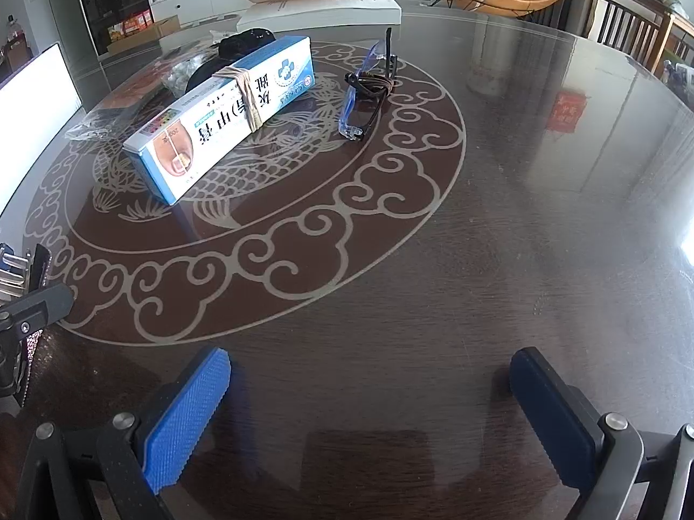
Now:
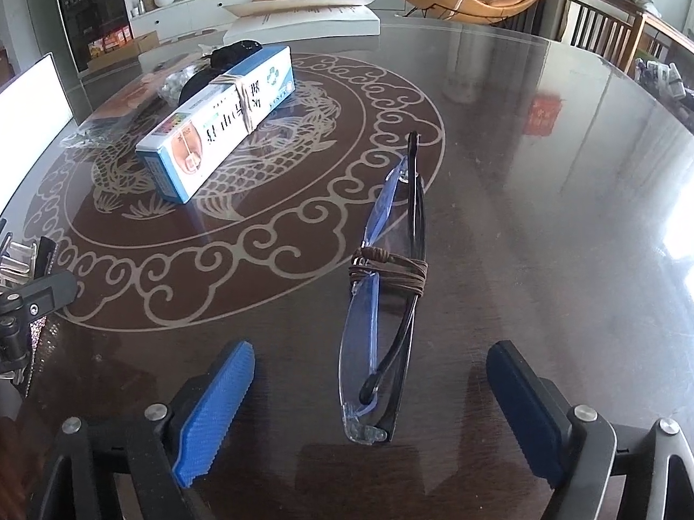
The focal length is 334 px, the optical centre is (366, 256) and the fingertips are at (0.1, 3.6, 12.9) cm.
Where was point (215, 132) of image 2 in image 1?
[210, 131]
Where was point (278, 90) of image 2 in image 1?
[293, 84]
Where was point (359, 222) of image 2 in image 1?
[365, 235]
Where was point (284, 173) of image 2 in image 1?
[288, 176]
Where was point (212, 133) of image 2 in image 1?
[206, 132]
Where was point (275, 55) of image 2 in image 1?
[290, 46]
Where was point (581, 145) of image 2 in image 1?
[604, 144]
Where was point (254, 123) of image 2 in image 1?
[261, 119]
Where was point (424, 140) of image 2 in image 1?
[443, 143]
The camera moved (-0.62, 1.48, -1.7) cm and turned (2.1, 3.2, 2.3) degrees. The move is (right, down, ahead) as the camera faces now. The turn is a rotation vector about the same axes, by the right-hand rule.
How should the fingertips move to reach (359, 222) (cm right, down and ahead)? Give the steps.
In image 1: (365, 235)
Lens distortion: small
With the camera's turn undone = (365, 235) rotated by (-2.1, -3.2, -2.3) degrees = (346, 248)
Parallax in y = 248 - 222 = 26 px
Pixels from centre = 248 - 256 = -8 px
Depth = (focal length * move down - pixels from centre * move ahead) / parallax = (334 * 1.48 - (-8) * (-1.7)) / 26 = (494.32 - 13.6) / 26 = 480.72 / 26 = 18.5 cm
Right of the camera = (x - centre x) * depth / focal length = (359 - 366) * 18.5 / 334 = -0.4 cm
Down from the camera = (y - centre y) * depth / focal length = (222 - 256) * 18.5 / 334 = -1.9 cm
From the fingertips = (right, down, depth) - fingertips = (-0.4, -1.9, 18.5) - (0.1, 3.6, 12.9) = (-0.5, -5.5, 5.6) cm
Would closing now pinch that exact spot? no
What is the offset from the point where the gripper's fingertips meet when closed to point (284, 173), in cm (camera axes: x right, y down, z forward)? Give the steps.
In image 1: (288, 176)
Lens distortion: small
With the camera's turn undone = (288, 176) rotated by (-2.1, -3.2, -2.3) degrees = (266, 191)
Parallax in x = 266 - 284 = -18 px
Pixels from centre = 266 - 366 = -100 px
Depth = (focal length * move right - pixels from centre * move ahead) / parallax = (334 * (-0.62) - (-100) * (-1.7)) / (-18) = (-207.08 - 170) / (-18) = -377.08 / (-18) = 20.9 cm
Right of the camera ≈ -5.3 cm
Down from the camera ≈ -5.4 cm
From the fingertips = (right, down, depth) - fingertips = (-5.3, -5.4, 20.9) - (0.1, 3.6, 12.9) = (-5.4, -9.0, 8.0) cm
Would closing now pinch that exact spot? no
